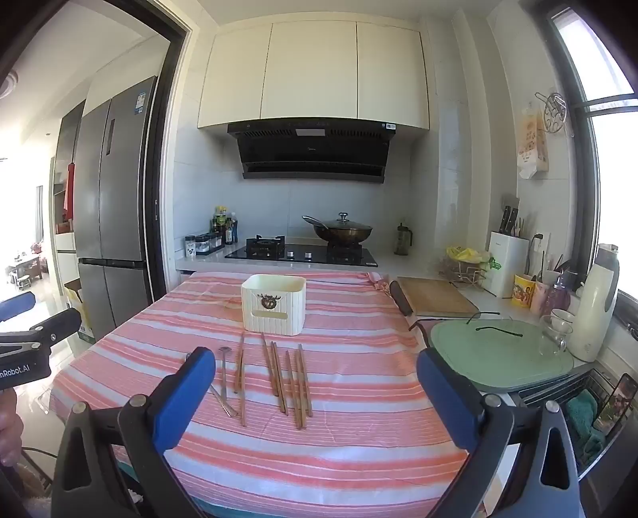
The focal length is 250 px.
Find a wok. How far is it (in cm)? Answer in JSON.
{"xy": [344, 232], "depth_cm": 117.7}
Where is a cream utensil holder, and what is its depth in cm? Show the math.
Position in the image: (273, 301)
Opposite edges: (242, 304), (305, 305)
Span in the image = sqrt((305 - 242)^2 + (305 - 304)^2) = 63 px
Real span: about 16.4 cm
Distance from the camera = focal length * real span / span in the image = 250 * 16.4 / 63 = 65.1 cm
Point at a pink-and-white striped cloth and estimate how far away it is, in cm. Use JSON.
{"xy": [375, 450], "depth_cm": 29.4}
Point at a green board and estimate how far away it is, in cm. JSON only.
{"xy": [501, 362], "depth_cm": 37.2}
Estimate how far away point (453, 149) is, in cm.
91.6
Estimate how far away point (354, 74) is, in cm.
94.8
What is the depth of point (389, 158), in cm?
140.9
